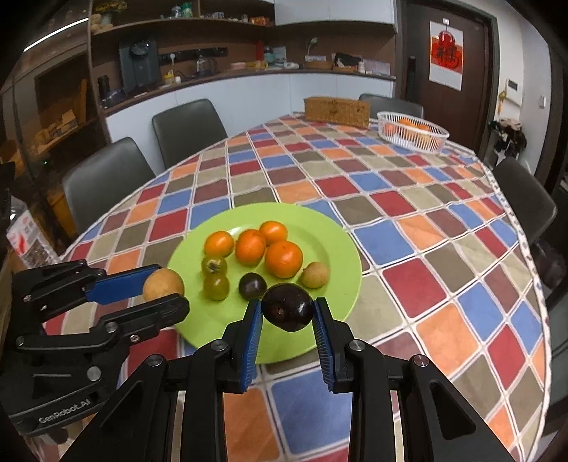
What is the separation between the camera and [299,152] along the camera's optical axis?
512mm

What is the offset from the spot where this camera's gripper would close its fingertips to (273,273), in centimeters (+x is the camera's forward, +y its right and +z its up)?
(9.8, -1.5, 0.7)

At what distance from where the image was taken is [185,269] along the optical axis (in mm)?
239

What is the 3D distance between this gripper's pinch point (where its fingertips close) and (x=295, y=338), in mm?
63

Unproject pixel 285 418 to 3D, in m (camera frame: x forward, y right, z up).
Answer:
(0.137, -0.002, -0.141)

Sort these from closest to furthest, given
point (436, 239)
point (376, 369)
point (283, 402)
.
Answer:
point (376, 369) → point (283, 402) → point (436, 239)

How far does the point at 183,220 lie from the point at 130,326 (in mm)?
279

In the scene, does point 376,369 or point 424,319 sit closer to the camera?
point 376,369

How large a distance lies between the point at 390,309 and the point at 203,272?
20.5 cm

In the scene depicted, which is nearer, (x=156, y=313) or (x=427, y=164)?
(x=156, y=313)

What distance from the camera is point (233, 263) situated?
0.834ft

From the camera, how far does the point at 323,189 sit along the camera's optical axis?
0.37 meters

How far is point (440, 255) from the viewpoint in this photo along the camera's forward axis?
25.1cm

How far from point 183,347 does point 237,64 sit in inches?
74.15

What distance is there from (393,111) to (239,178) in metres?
0.95

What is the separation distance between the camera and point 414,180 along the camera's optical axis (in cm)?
40.6

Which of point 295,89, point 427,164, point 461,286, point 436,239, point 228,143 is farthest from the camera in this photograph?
point 295,89

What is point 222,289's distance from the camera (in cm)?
21.0

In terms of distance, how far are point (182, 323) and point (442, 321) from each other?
0.27 meters

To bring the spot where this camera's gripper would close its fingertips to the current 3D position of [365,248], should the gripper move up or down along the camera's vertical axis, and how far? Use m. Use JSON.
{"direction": "up", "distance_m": 0.032}

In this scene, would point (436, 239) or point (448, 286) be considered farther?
point (436, 239)

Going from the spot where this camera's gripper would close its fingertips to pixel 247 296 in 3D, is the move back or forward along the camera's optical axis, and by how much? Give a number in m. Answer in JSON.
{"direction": "forward", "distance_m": 0.077}

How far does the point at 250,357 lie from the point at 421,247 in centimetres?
27.5

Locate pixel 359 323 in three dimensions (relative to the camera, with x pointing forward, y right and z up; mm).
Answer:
(197, 70, -77)

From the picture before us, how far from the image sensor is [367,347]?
7.7 cm

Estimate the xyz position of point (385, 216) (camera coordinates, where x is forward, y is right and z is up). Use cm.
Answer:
(31.5, 15.2, 4.5)

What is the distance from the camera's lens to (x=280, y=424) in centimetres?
13.3
